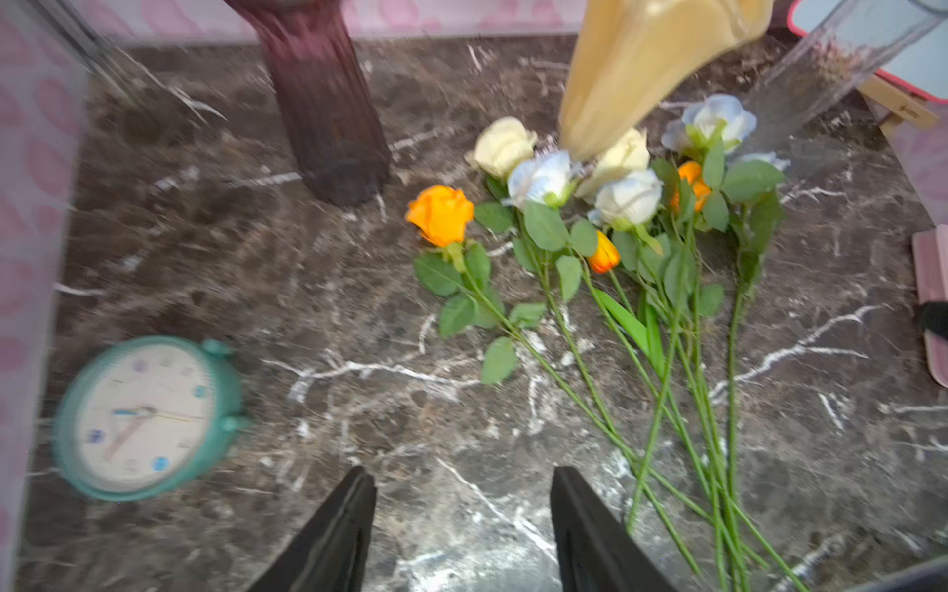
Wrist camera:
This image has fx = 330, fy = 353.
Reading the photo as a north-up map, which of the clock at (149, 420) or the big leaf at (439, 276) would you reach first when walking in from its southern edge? the clock
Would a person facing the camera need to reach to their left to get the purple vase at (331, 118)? no
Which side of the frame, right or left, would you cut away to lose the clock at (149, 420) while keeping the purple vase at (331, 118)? left
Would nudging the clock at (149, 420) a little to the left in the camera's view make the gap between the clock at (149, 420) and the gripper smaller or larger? larger
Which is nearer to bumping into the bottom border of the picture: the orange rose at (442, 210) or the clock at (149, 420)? the clock
